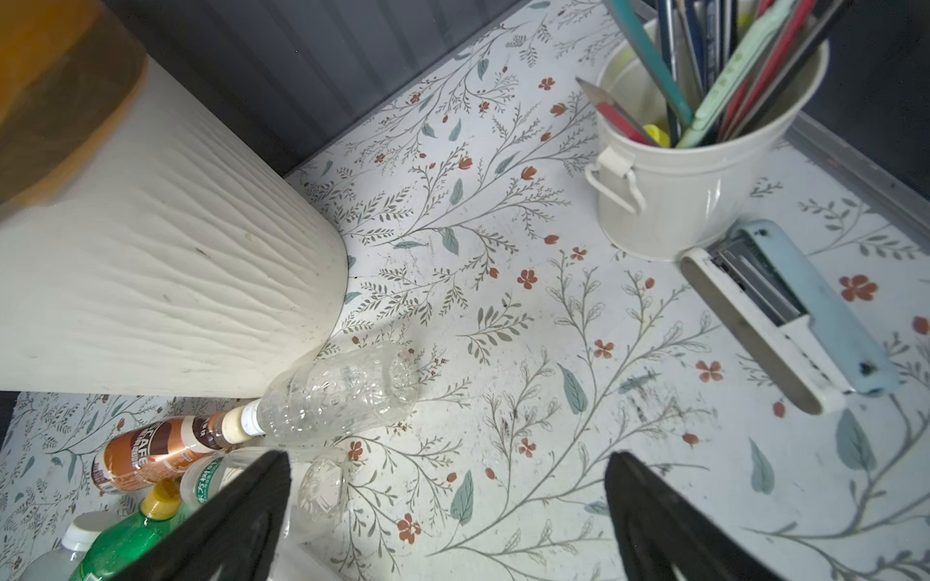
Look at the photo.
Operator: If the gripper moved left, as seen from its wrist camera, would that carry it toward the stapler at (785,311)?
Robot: No.
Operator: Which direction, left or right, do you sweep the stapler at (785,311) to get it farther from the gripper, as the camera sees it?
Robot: Right.
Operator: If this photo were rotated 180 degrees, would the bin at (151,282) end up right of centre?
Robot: Yes.
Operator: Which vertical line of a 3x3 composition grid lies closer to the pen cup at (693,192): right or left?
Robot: Right.
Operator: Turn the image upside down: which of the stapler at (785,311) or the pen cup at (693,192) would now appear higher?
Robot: The stapler.
